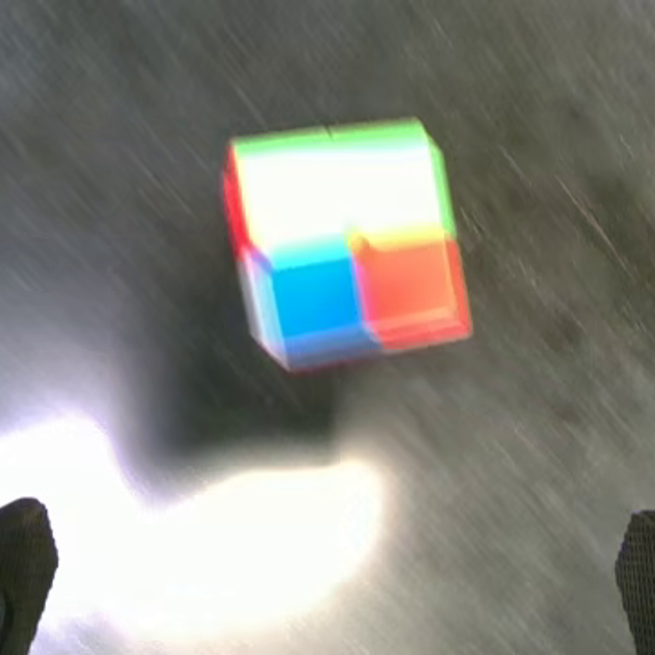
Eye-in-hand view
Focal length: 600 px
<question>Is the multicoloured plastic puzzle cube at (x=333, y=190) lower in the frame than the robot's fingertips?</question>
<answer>no</answer>
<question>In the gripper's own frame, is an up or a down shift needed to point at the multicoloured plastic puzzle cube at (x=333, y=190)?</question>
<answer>up</answer>
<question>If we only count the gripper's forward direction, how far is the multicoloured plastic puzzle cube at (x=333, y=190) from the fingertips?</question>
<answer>0.076 meters</answer>
